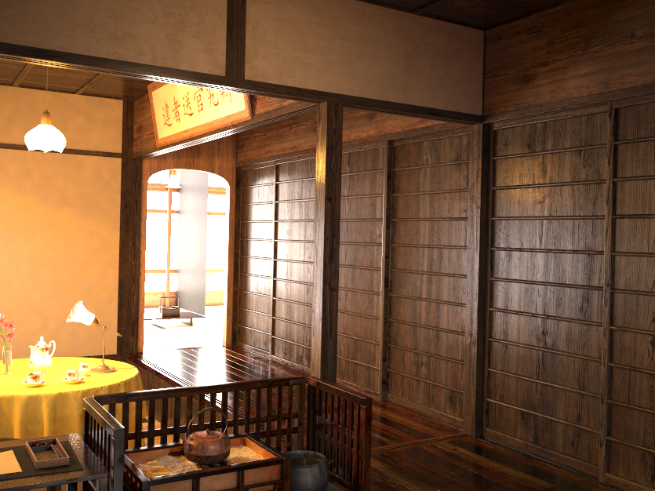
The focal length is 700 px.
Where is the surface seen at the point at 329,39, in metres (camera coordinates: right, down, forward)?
(0.01, -1.14, 3.82)

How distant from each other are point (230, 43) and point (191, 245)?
792cm

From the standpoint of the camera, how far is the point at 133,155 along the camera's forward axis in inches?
279

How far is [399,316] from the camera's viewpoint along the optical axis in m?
5.25

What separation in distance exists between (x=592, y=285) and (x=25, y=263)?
17.1 ft

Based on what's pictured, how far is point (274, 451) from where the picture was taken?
3.08 meters

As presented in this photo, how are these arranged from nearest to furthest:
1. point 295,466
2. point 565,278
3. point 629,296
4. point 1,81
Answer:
point 295,466
point 629,296
point 565,278
point 1,81

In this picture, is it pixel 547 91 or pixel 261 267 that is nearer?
pixel 547 91

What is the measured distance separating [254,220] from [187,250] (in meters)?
4.19

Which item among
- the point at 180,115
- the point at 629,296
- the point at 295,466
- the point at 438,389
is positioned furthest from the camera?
the point at 180,115

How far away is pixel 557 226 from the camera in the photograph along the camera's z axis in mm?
3988

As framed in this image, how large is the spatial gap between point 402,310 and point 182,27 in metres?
2.72

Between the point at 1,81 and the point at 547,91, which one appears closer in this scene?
the point at 547,91

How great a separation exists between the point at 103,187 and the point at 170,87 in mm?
1667

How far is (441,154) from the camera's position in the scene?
16.0 feet

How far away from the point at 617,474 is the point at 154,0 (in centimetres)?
331

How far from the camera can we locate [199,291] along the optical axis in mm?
10851

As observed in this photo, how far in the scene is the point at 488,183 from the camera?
444 centimetres

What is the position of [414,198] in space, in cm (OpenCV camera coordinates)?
(64, -34, 512)

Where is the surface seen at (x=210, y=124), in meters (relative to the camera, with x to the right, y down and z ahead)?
(-0.88, -0.92, 5.25)

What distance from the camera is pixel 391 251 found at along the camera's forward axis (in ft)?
17.5

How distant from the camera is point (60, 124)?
22.3 feet
